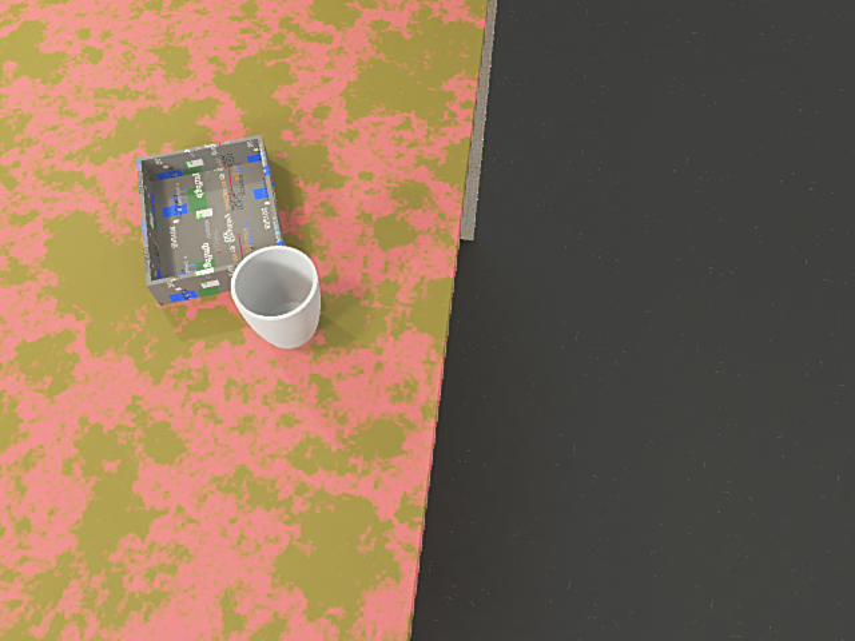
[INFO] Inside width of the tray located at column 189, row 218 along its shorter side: 13.4 cm
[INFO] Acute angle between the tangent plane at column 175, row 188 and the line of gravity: 90 deg
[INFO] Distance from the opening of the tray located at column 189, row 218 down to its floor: 3.8 cm
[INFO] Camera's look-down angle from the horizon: 63 deg
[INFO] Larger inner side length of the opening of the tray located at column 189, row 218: 16.4 cm
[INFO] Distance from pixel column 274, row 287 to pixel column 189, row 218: 15.7 cm
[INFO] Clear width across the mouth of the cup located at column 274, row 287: 7.5 cm
